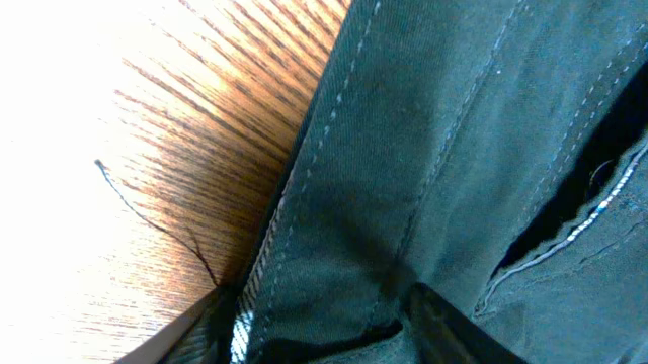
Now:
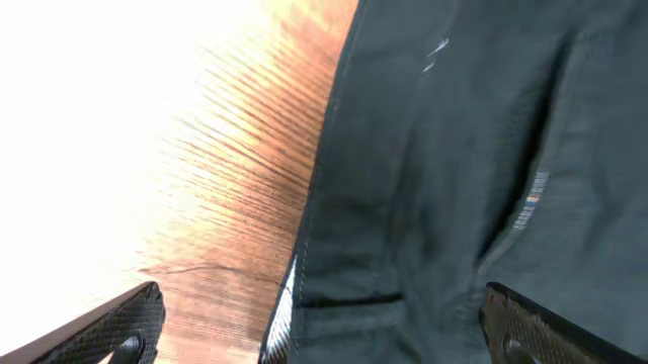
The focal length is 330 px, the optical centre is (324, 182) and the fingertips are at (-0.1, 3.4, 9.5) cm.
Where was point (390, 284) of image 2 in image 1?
[389, 313]
